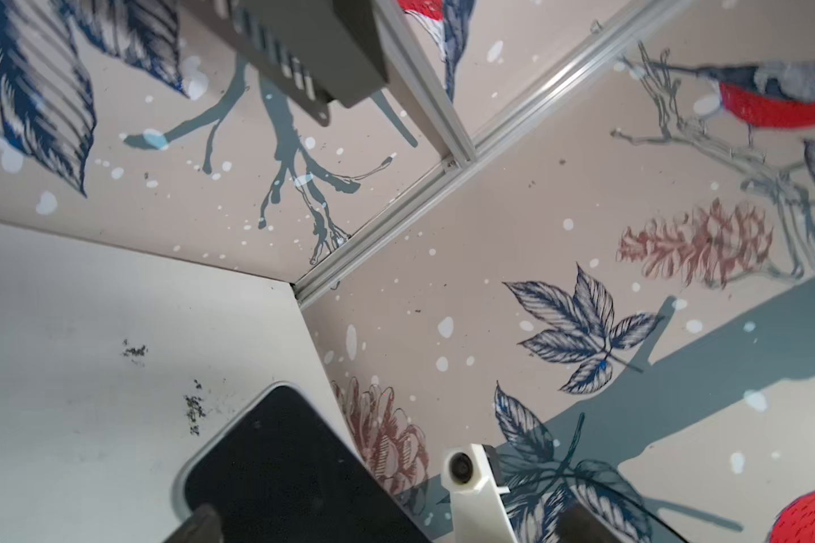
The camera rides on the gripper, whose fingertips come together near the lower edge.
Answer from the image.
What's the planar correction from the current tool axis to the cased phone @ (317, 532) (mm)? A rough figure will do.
30mm to the left, 67mm down
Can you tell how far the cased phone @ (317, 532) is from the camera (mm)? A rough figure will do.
163mm
